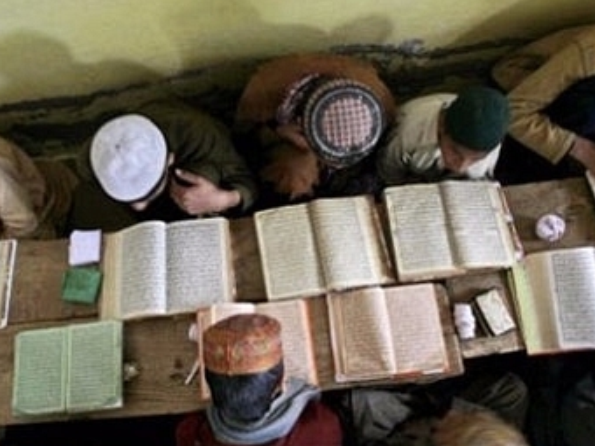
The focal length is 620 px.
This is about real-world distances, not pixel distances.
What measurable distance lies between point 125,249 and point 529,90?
1425 millimetres

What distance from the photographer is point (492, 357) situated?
2.25 meters

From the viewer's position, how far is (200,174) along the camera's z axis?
1.99m

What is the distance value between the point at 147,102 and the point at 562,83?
5.09ft

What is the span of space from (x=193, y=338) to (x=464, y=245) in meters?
0.80

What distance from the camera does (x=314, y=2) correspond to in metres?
2.11

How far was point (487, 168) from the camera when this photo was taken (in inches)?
75.7

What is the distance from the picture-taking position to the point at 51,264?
1.85 metres

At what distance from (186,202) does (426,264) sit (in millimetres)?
771

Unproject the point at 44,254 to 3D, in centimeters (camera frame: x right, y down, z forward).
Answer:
(-78, 10, 187)

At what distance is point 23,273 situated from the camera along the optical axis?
184 centimetres

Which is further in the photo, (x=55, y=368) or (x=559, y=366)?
(x=559, y=366)

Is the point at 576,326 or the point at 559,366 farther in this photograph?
the point at 559,366

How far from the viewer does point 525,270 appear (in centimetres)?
180

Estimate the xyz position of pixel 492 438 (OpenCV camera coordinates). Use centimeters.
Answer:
(46, 51, 146)

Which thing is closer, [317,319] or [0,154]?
[317,319]

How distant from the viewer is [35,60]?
2.18 meters

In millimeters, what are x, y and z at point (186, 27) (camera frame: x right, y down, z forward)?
(-387, -680, 2136)

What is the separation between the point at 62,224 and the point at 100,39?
2.41 ft

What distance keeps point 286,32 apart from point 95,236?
999 millimetres

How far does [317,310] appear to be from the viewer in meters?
1.75
